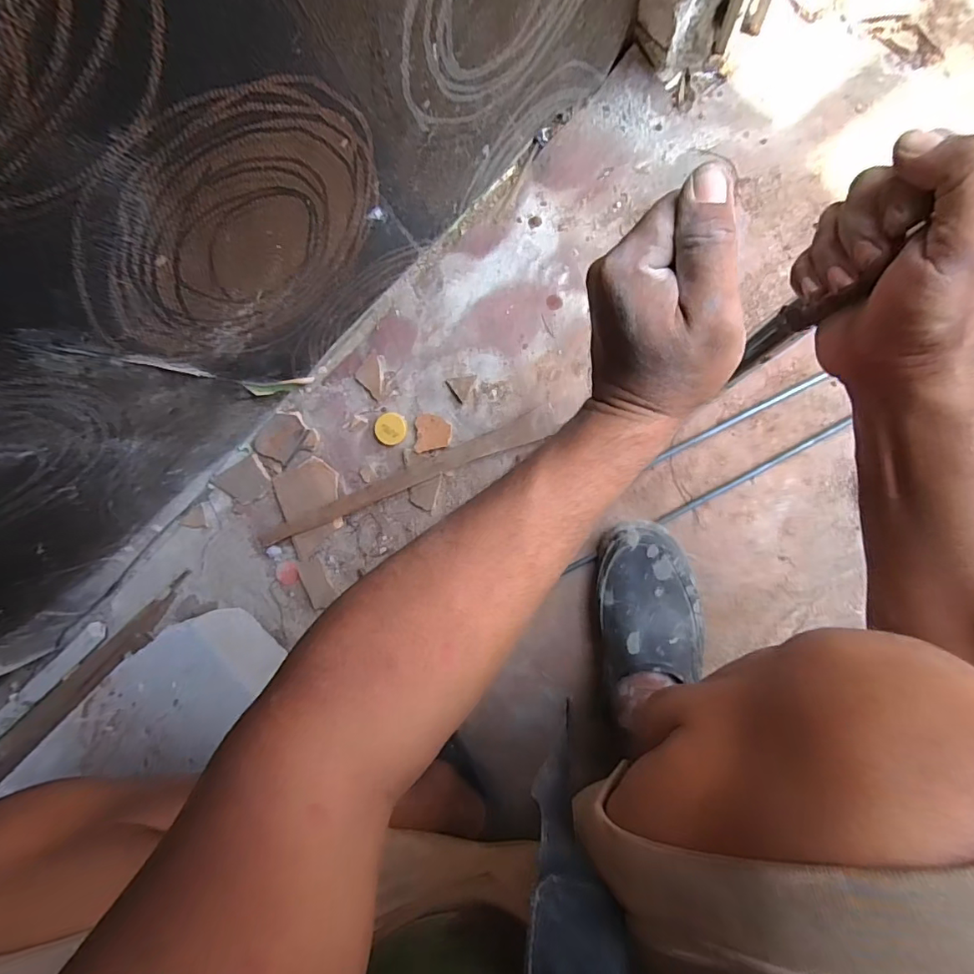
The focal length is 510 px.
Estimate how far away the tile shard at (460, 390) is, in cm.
61.1
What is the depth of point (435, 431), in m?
0.62
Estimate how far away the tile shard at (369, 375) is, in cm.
62.5
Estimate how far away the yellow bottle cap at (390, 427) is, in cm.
63.0
